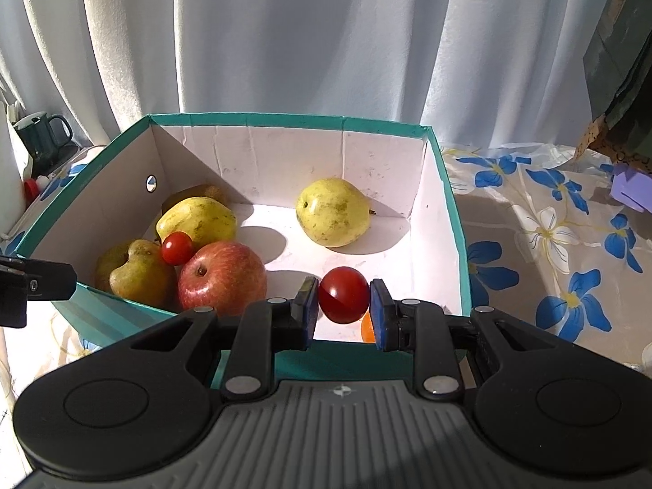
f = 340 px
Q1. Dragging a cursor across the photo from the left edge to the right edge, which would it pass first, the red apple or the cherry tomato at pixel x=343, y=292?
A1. the red apple

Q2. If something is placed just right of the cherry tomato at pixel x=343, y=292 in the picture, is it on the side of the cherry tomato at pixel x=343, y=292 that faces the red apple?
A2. no

